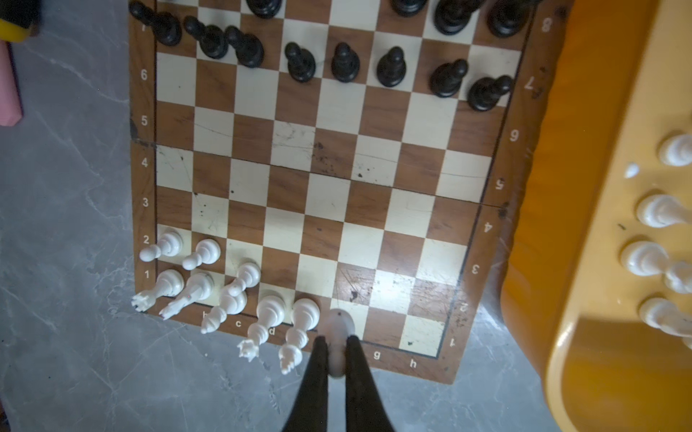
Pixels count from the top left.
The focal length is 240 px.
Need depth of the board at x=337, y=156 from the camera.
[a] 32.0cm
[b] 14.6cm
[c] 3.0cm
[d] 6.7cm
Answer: b
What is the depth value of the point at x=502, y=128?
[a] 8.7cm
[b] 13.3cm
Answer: b
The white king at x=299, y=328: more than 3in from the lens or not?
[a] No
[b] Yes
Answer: b
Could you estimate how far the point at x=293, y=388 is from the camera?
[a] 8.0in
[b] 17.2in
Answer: a
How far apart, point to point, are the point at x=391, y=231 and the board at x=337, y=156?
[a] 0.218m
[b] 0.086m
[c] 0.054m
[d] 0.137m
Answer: c
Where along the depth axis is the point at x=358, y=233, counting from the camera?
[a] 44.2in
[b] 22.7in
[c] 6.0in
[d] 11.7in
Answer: c
